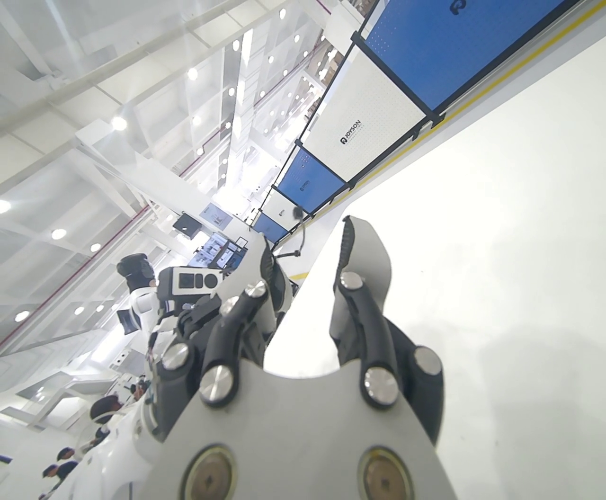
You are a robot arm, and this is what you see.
> What's the straight distance from pixel column 200, row 129 over to pixel column 375, row 84, in centimetres?
688 centimetres
> Find the depth of pixel column 375, row 84. In centimetres, please.
196 centimetres
> From pixel column 420, row 16, how far is pixel column 529, row 138, in centimetres?
203 centimetres
> So how far away from us is pixel column 70, row 90 in this picture, in centimetres?
421 centimetres
> How much distance separates the camera from pixel column 122, row 127, in centimetres?
487 centimetres
> Tell me the distance from the viewpoint to pixel column 311, row 30. In centimetres, please.
759 centimetres
> Quick check: how far is pixel column 122, row 127 from pixel column 311, row 30, in centimetres?
711 centimetres
> the depth at pixel column 200, row 129, in centimetres?
701 centimetres
